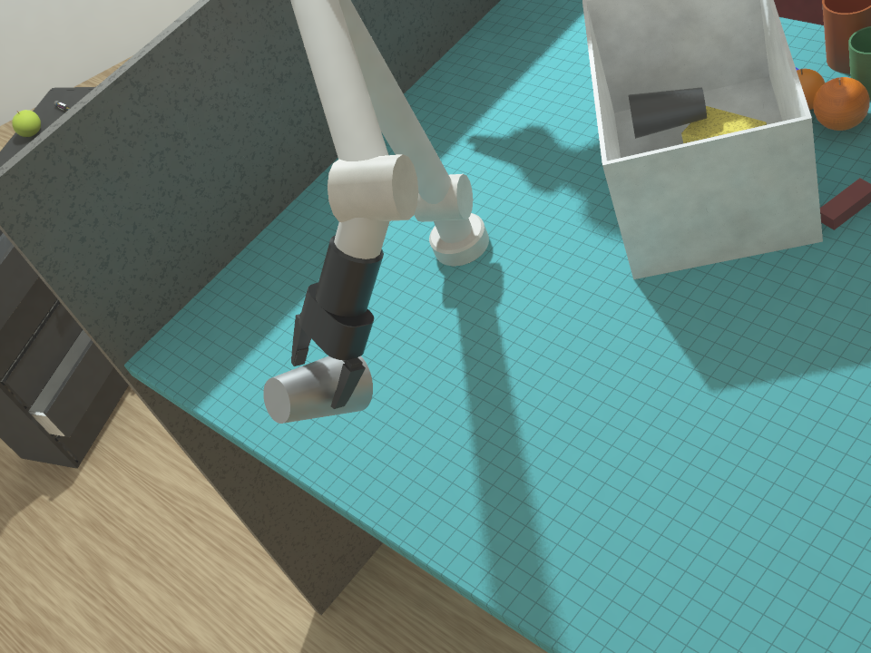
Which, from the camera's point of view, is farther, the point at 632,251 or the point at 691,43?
the point at 691,43

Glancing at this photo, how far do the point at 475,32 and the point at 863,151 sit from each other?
796 mm

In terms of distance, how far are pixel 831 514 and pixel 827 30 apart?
0.80 metres

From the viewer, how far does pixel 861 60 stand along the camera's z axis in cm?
165.2

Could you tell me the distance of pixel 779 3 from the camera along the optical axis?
2.31 meters

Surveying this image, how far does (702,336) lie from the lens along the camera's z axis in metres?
1.51

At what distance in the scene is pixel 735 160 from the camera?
1446mm

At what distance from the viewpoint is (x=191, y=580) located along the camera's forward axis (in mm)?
2611

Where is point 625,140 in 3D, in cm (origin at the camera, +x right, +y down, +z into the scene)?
(30.2, -29.6, 180.5)

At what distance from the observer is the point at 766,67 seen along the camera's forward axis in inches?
70.29

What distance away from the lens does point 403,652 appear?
7.629 feet

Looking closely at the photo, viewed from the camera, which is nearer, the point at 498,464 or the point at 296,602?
the point at 498,464

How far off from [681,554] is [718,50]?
0.84 m

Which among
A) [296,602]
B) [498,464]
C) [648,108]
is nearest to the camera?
[498,464]

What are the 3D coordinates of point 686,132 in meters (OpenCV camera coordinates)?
(0.379, -0.293, 1.717)

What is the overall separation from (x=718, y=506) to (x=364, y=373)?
445 mm

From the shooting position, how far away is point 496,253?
1.73m
